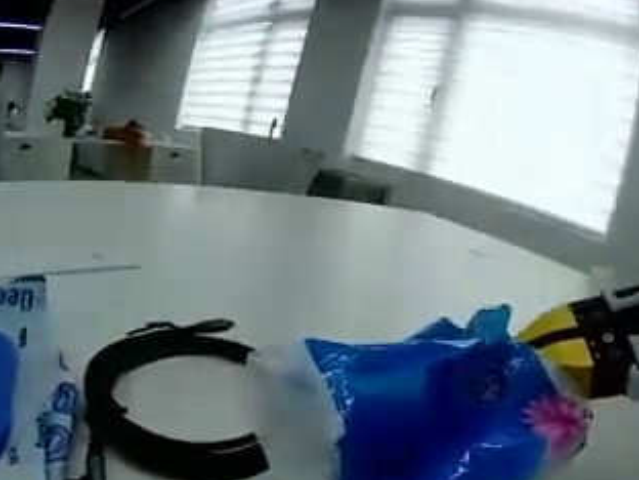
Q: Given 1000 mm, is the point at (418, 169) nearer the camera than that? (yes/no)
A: No
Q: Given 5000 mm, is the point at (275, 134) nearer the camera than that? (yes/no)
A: Yes
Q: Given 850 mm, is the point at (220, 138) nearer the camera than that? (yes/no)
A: No
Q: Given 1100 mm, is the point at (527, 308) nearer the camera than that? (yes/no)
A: Yes
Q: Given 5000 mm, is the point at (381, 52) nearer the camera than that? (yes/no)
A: Yes
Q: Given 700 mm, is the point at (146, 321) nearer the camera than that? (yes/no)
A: Yes
